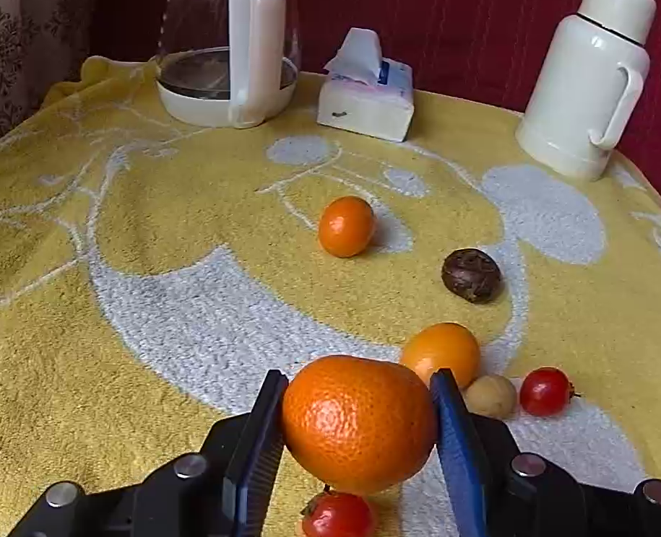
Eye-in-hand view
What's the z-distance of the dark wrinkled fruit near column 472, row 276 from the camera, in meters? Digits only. 0.273
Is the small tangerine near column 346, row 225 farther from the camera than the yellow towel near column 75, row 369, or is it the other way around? small tangerine
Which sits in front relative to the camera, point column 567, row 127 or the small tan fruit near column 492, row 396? small tan fruit near column 492, row 396
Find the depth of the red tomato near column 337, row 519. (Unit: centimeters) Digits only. 15.2
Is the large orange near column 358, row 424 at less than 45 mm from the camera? Nope.
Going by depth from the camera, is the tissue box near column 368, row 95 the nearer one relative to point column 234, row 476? Nope.
